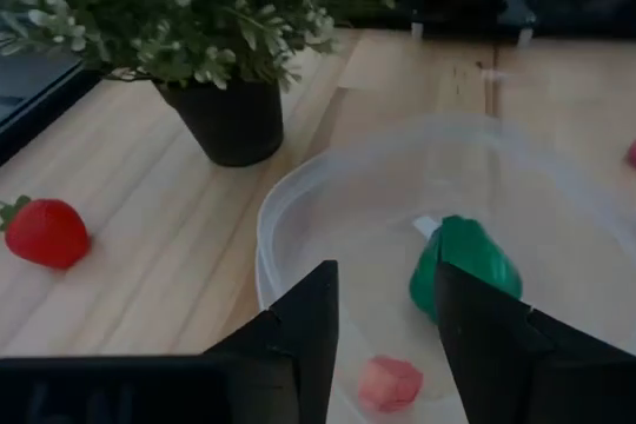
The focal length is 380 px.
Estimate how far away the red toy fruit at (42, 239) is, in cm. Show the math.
Real size ~ 4.1 cm
Opposite edges: (40, 264), (47, 199)
Apparent size = sqrt((47 - 40)**2 + (264 - 199)**2) = 65 px
Distance = focal length * real size / apparent size = 380 * 4.1 / 65 = 24.0 cm
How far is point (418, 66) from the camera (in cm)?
36.8
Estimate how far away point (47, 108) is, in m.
0.349
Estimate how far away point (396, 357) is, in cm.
19.3
